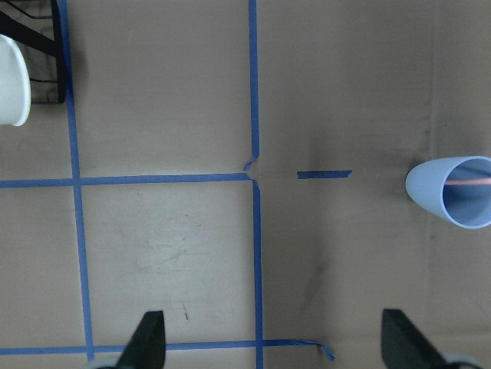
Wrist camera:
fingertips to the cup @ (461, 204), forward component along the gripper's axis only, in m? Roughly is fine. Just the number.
0.28
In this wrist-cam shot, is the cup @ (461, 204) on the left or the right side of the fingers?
right
